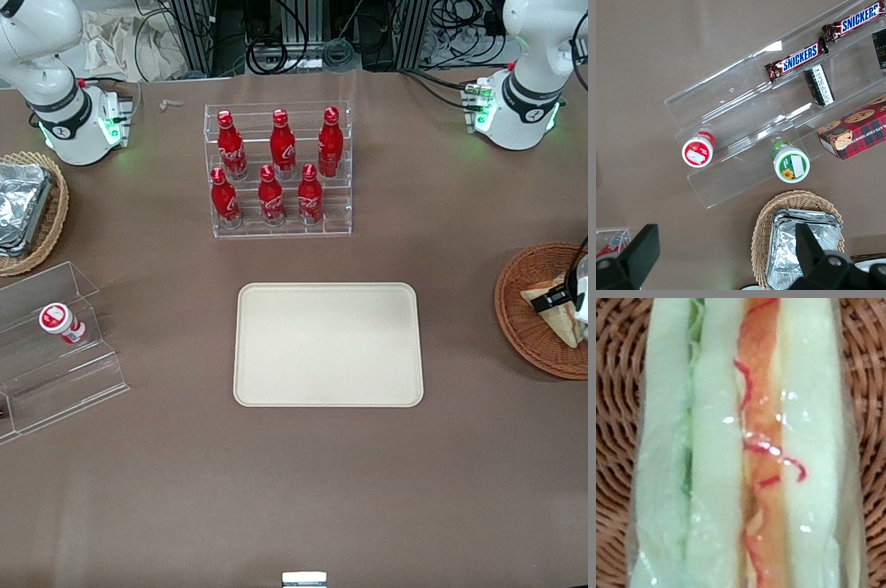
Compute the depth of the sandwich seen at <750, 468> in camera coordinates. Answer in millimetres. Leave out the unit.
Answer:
126
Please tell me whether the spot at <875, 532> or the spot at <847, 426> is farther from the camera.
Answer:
spot at <875, 532>
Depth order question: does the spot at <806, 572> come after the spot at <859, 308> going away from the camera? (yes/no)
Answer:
No
